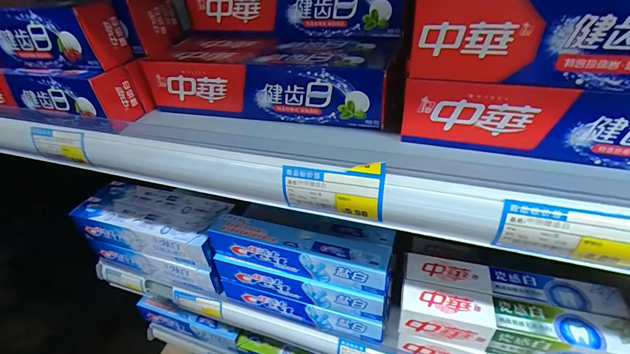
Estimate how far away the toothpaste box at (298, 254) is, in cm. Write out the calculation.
Edges: (207, 232), (389, 271)
Physical size ~ 20.1 cm
Apparent size = sqrt((389 - 207)**2 + (271 - 232)**2) = 186 px
Focal length ~ 330 px
Depth = focal length * physical size / apparent size = 330 * 20.1 / 186 = 35.7 cm
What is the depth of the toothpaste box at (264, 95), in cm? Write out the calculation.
Edges: (143, 71), (385, 90)
Physical size ~ 20.5 cm
Apparent size = sqrt((385 - 143)**2 + (90 - 71)**2) = 243 px
Depth = focal length * physical size / apparent size = 330 * 20.5 / 243 = 27.8 cm
